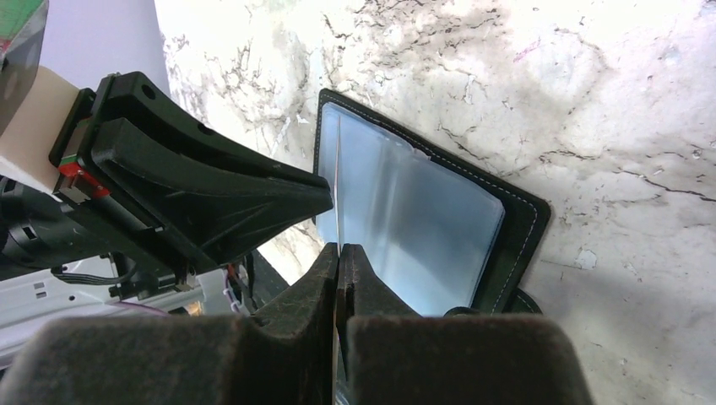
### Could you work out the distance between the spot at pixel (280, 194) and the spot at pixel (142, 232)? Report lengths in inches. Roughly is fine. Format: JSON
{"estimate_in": 3}

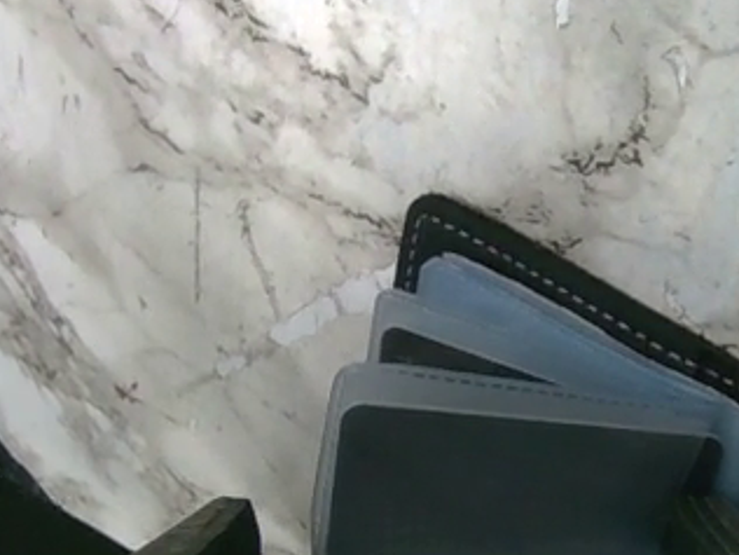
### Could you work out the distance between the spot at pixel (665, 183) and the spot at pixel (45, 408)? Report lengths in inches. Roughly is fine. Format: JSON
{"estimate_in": 10}

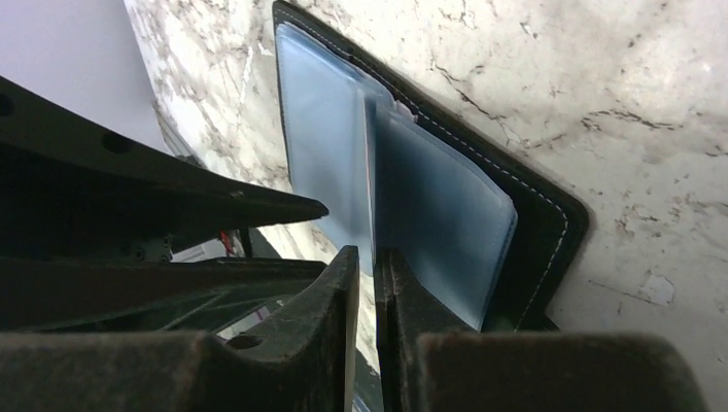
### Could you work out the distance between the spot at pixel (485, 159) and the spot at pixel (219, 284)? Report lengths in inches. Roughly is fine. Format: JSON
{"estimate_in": 4}

